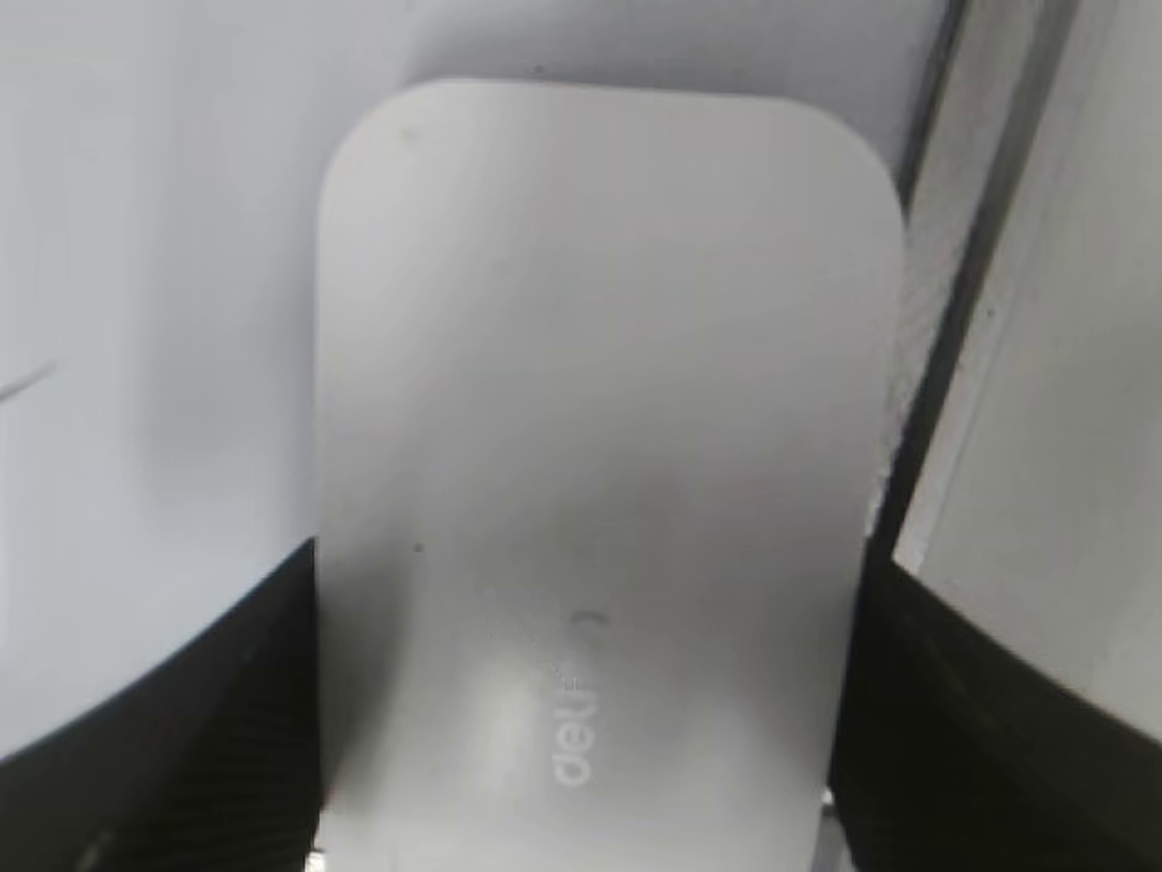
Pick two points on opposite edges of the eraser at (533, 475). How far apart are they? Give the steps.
True span ≈ 5.9 cm
Edge pixels: (322, 475), (872, 475)
Apparent span = 872 - 322 = 550 px
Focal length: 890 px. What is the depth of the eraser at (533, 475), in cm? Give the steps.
Distance from the camera = focal length · true span / apparent span = 890 · 5.9 / 550 = 9.5 cm
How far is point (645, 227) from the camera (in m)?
0.090
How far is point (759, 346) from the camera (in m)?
0.092
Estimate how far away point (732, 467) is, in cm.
9.4
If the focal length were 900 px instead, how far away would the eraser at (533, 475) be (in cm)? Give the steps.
Distance from the camera = focal length · true span / apparent span = 900 · 5.9 / 550 = 9.7 cm
